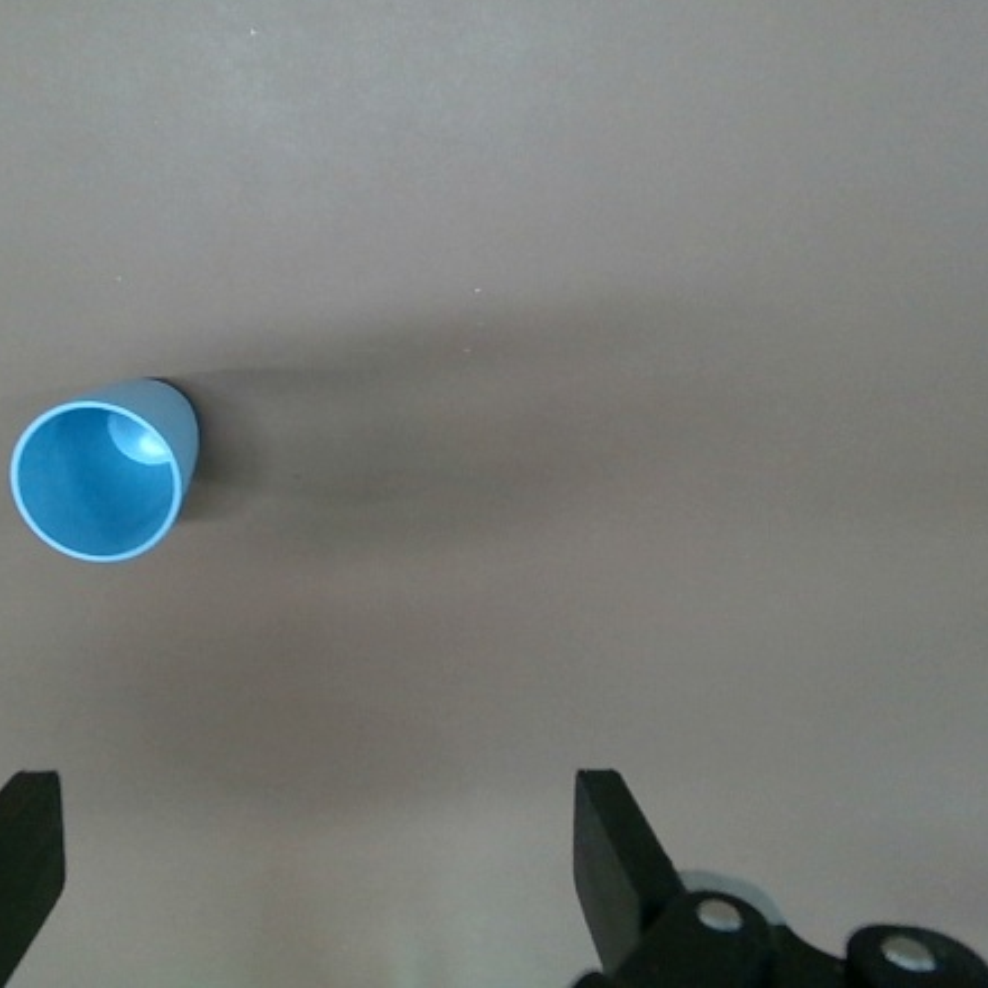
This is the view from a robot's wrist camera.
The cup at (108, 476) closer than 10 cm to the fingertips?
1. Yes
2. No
2
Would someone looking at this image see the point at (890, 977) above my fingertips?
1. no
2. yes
1
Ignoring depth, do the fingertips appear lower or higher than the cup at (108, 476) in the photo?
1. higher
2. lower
2
